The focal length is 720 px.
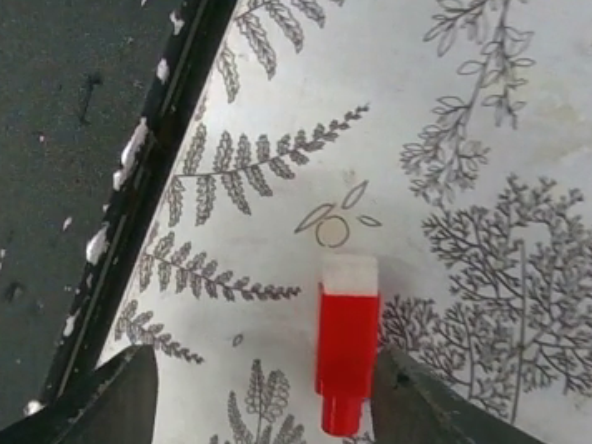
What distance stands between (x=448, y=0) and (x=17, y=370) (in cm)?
12.7

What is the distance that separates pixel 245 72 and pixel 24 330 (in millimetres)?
78

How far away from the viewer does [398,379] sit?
120mm

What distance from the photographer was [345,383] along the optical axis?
15.6 centimetres

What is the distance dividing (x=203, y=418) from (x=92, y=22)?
9.3cm

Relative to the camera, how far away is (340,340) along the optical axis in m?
0.154

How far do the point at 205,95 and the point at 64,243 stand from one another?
0.046m

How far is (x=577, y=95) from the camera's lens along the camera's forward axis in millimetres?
159

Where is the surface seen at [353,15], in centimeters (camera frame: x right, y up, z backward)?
(1.2, 4.3, -15.4)

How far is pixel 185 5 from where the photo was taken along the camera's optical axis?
152 millimetres

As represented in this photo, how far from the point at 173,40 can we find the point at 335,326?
0.228 feet

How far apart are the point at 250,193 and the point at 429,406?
0.234 ft

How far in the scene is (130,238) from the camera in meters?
0.161

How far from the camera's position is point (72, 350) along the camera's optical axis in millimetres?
166

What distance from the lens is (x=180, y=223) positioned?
161 mm

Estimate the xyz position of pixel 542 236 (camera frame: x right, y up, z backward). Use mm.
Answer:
(55, -4, -164)

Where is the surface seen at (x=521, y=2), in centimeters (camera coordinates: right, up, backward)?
(4.7, 4.5, -15.5)

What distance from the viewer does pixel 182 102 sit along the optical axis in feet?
0.513
